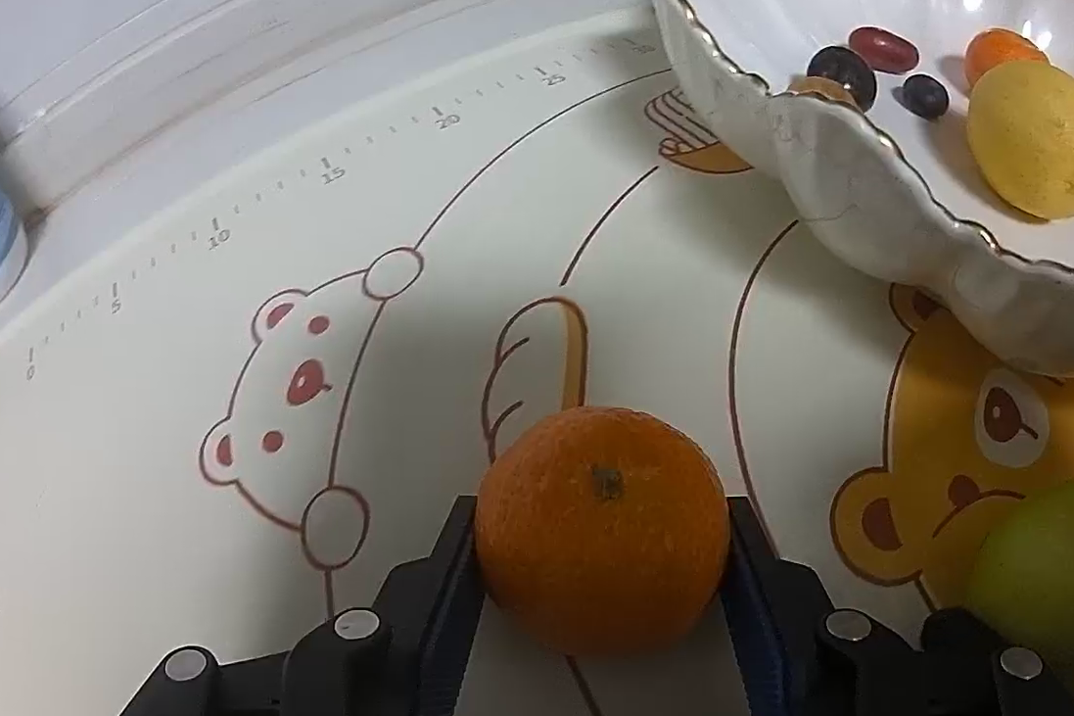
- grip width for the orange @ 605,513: 43 millimetres.
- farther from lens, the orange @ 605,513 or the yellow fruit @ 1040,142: The yellow fruit.
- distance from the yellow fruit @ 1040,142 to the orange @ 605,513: 174 millimetres.
